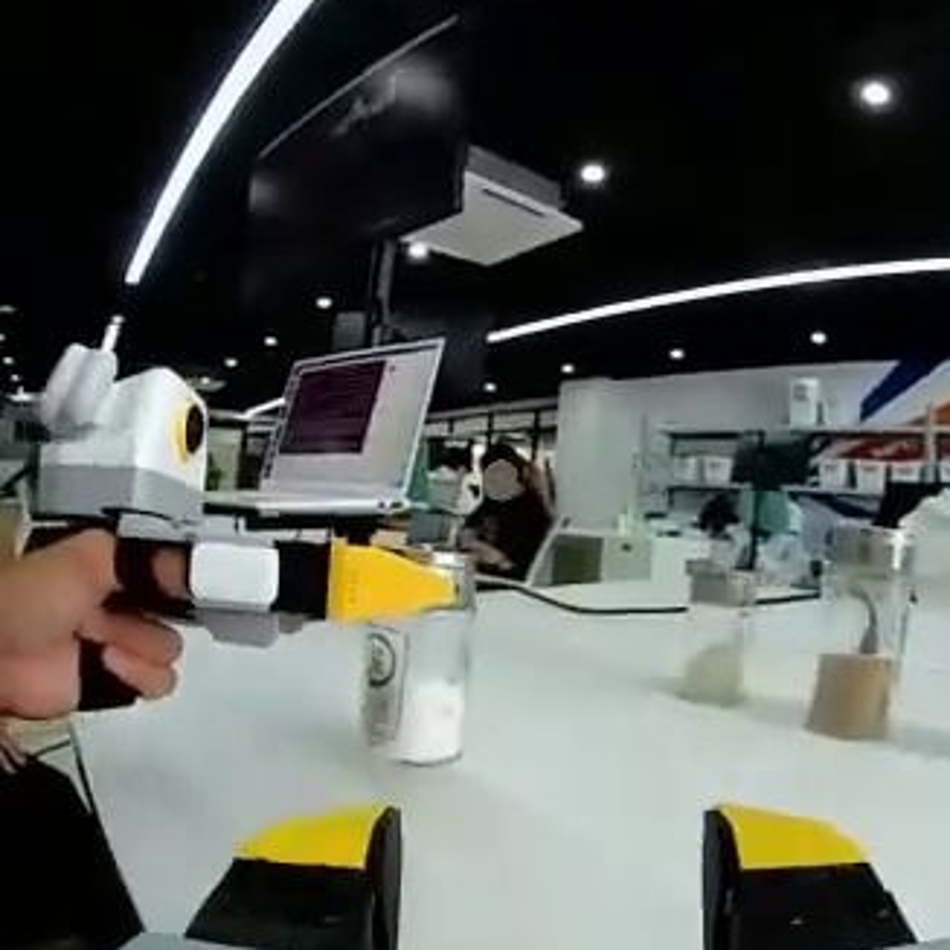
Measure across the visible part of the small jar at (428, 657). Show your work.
Actual size ≈ 4.8 cm
Edges: (368, 653), (469, 661)
Size in pixels = sqrt((469 - 368)^2 + (661 - 653)^2) = 101 px
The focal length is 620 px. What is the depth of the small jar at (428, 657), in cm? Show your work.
Depth = focal length * actual size / size in pixels = 620 * 4.8 / 101 = 29.5 cm
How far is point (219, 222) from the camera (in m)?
3.492
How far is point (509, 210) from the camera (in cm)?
298.7
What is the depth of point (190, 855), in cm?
15.6
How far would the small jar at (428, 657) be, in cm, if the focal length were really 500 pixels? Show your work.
Depth = focal length * actual size / size in pixels = 500 * 4.8 / 101 = 23.8 cm
